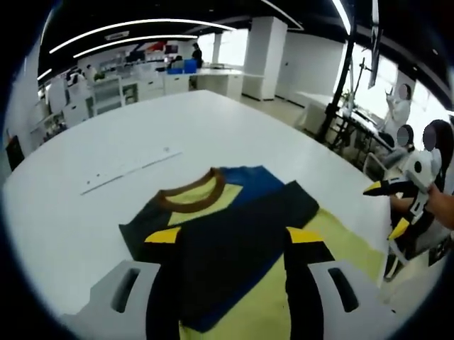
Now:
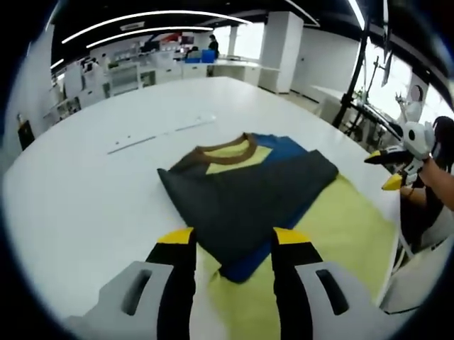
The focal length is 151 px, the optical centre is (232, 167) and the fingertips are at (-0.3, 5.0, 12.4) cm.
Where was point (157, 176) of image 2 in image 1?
[119, 231]
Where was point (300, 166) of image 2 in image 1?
[275, 204]
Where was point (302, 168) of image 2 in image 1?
[277, 207]
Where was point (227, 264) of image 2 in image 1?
[192, 317]
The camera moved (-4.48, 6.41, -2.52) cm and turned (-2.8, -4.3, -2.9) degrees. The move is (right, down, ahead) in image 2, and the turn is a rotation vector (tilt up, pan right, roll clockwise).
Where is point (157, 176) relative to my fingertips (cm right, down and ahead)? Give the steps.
In image 1: (119, 231)
Lens distortion: too large to triangulate
Depth by eye ≈ 23.3 cm
Right of the camera ≈ -12.7 cm
Down from the camera ≈ 1.4 cm
From the fingertips = (right, down, depth) − fingertips = (-12.7, 1.4, 23.3) − (-0.3, 5.0, 12.4) = (-12.4, -3.6, 10.9) cm
Would the fingertips close on that exact spot? no
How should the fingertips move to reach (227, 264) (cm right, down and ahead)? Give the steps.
In image 1: (192, 317)
Lens distortion: too large to triangulate
Depth by eye ≈ 14.0 cm
Right of the camera ≈ -0.6 cm
Down from the camera ≈ 10.6 cm
From the fingertips = (right, down, depth) − fingertips = (-0.6, 10.6, 14.0) − (-0.3, 5.0, 12.4) = (-0.3, 5.6, 1.6) cm
Would the fingertips close on that exact spot? no
